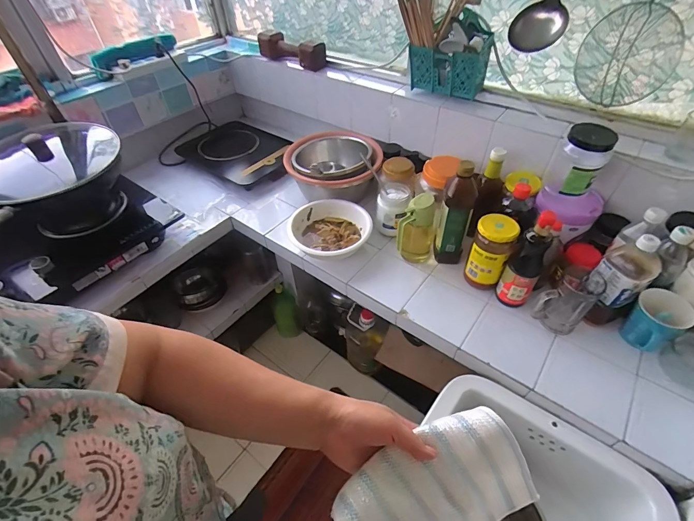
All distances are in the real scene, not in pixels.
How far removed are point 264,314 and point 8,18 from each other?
1.188 m

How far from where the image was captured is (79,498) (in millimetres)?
204

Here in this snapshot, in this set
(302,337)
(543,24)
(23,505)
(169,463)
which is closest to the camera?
(23,505)

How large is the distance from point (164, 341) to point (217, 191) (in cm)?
90.1

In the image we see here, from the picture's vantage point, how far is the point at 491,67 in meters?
0.876

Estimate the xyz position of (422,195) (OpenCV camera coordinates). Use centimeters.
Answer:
(17.8, -15.3, 81.9)

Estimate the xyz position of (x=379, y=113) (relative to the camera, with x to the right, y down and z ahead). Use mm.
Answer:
(107, -491, 1155)

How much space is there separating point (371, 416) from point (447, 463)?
0.309 ft

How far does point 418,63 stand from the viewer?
35.03 inches

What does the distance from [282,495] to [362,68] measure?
141.1 centimetres

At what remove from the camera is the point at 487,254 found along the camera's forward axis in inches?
29.96

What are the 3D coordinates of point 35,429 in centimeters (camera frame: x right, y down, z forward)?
(-18.4, 10.0, 20.4)

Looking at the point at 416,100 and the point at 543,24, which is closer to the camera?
the point at 543,24

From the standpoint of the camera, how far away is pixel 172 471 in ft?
0.889

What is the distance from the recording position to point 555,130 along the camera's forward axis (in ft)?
2.744

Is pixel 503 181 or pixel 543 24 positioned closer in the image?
pixel 543 24

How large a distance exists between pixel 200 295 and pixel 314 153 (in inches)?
23.64

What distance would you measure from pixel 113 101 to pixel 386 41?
2.801 feet

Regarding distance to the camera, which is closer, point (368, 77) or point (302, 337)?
point (368, 77)

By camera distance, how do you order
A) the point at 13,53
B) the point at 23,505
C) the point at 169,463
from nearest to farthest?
the point at 23,505
the point at 169,463
the point at 13,53

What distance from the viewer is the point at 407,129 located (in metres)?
1.014

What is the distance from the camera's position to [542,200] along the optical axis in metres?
0.800

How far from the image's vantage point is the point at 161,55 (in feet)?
3.819
